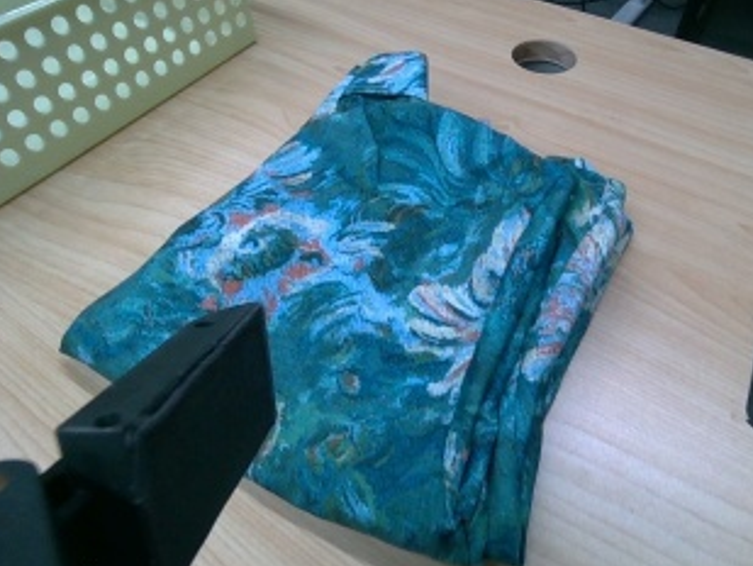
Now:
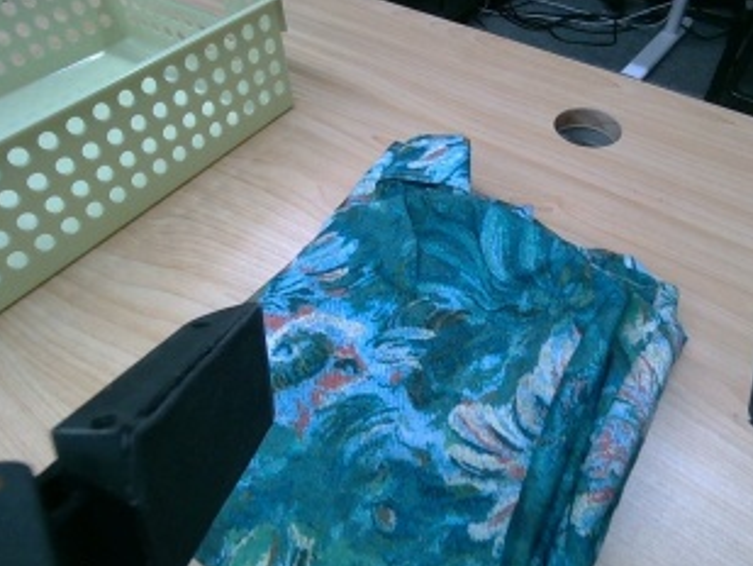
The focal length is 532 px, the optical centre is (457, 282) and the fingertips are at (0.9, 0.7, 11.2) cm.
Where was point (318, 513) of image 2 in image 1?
[286, 382]
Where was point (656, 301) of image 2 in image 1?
[604, 195]
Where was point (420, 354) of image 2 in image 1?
[381, 244]
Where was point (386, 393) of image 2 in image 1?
[350, 280]
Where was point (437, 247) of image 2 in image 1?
[397, 153]
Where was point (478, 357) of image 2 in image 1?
[437, 246]
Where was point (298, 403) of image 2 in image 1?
[266, 291]
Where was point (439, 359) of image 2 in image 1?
[399, 248]
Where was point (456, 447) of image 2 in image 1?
[416, 321]
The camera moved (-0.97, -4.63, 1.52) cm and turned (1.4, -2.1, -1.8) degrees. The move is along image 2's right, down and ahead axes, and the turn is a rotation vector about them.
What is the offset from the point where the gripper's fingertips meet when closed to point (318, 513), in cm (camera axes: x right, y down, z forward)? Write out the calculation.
Same point in image 1: (286, 382)
Lens distortion: small
With the camera's turn undone = (286, 382) rotated by (-1.4, 2.1, 1.8) degrees = (303, 389)
Shift in y = 389 - 513 = -124 px
Pixels from centre = 389 - 282 = 107 px
Depth = (focal length * move down - pixels from centre * move ahead) / shift = (532 * (-4.63) - 107 * 1.52) / (-124) = (-2463.16 - 162.64) / (-124) = -2625.8 / (-124) = 21.2 cm
Right of the camera = (x - centre x) * depth / focal length = (318 - 457) * 21.2 / 532 = -5.5 cm
Down from the camera = (y - centre y) * depth / focal length = (513 - 282) * 21.2 / 532 = 9.2 cm
From the fingertips = (right, down, depth) - fingertips = (-5.5, 9.2, 21.2) - (0.9, 0.7, 11.2) = (-6.4, 8.5, 10.0) cm
If I closed now, would that point be between the fingertips? no
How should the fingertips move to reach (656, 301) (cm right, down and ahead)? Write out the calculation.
Same point in image 1: (604, 195)
Lens distortion: small
With the camera's turn undone = (604, 195) rotated by (-1.4, 2.1, 1.8) degrees = (627, 212)
Shift in y = 212 - 301 = -89 px
Pixels from centre = 212 - 282 = -70 px
Depth = (focal length * move down - pixels from centre * move ahead) / shift = (532 * (-4.63) - (-70) * 1.52) / (-89) = (-2463.16 - (-106.4)) / (-89) = -2356.76 / (-89) = 26.5 cm
Right of the camera = (x - centre x) * depth / focal length = (656 - 457) * 26.5 / 532 = 9.9 cm
Down from the camera = (y - centre y) * depth / focal length = (301 - 282) * 26.5 / 532 = 0.9 cm
From the fingertips = (right, down, depth) - fingertips = (9.9, 0.9, 26.5) - (0.9, 0.7, 11.2) = (9.0, 0.2, 15.3) cm
If I closed now, would that point be between the fingertips? no
